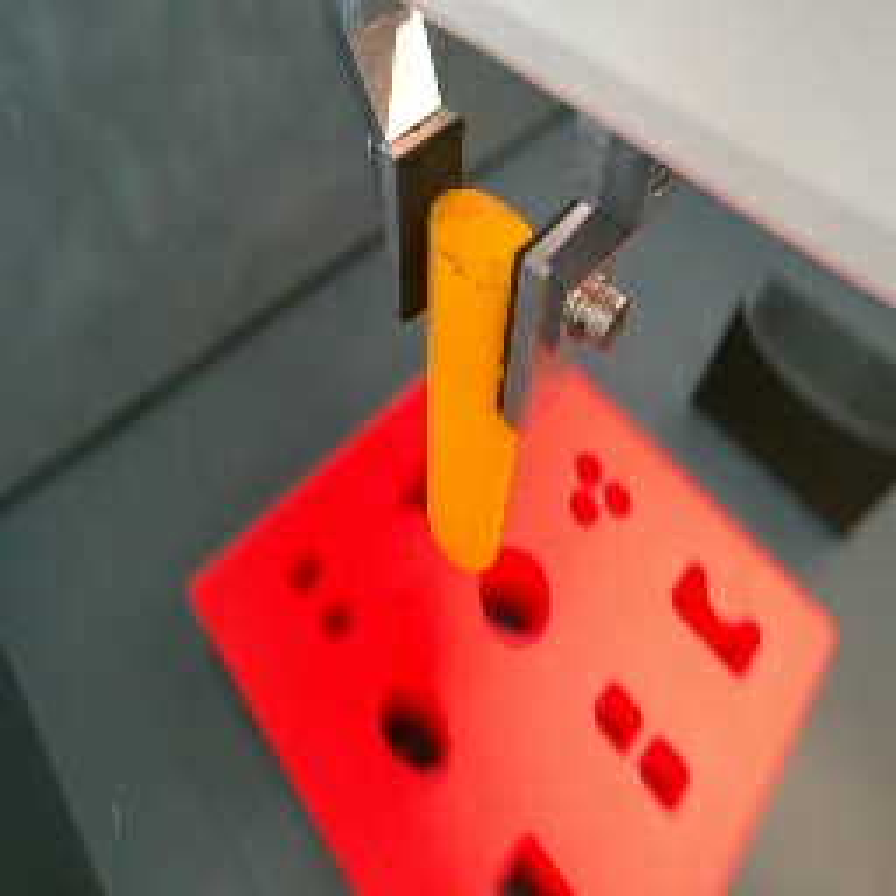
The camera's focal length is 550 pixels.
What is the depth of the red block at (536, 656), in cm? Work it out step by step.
Real span ≈ 22.5 cm
Edge pixels: (336, 857), (697, 495)
Span in pixels = √((697 − 336)² + (857 − 495)²) = 511 px
Distance from the camera = focal length × real span ÷ span in pixels = 550 × 22.5 ÷ 511 = 24.2 cm
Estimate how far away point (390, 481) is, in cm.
29.2
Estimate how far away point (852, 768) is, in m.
0.289
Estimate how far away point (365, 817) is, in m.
0.220
